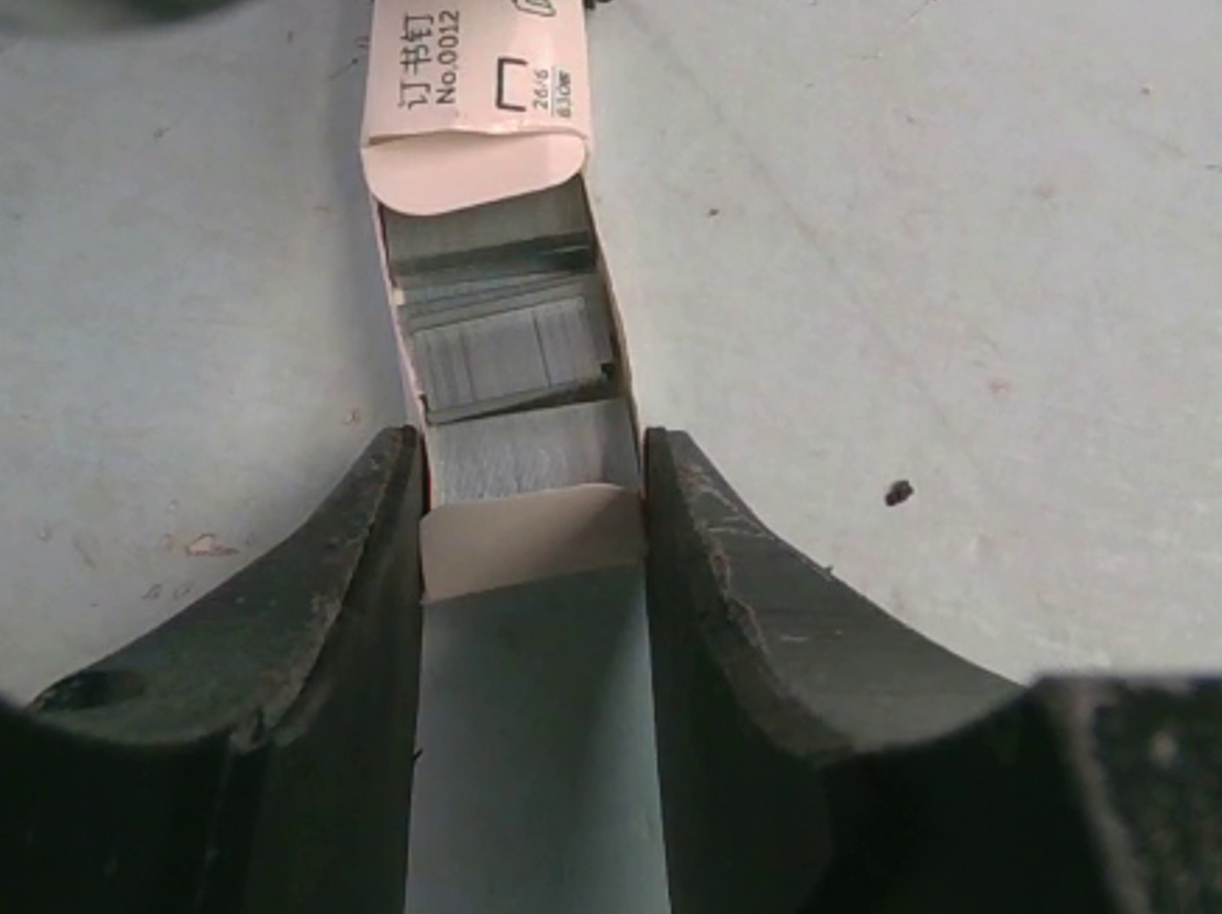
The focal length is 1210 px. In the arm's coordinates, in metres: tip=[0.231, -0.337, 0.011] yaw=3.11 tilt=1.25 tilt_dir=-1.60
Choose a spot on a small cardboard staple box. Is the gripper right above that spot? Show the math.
Small cardboard staple box: pixel (473, 79)
Spot straight below the gripper: (538, 456)
Gap right in the picture ≈ -0.007 m
Gap up in the picture ≈ 0.044 m
Picture right, in the arm's axes = (cos(yaw), sin(yaw)) = (cos(3.11), sin(3.11)) = (-1.000, 0.032)
Picture up, in the arm's axes = (-sin(yaw), cos(yaw)) = (-0.032, -1.000)
Move = gap right * picture right + gap up * picture up = -0.007 * (-1.000, 0.032) + 0.044 * (-0.032, -1.000) = (0.006, -0.044) m
Goal = tip + move = (0.231, -0.337) + (0.006, -0.044) = (0.237, -0.381) m
Length of the move = sqrt(0.006^2 + (-0.044)^2) = 0.044 m
Lined up (within 0.02 m)? 0.044 >= 0.02, so no
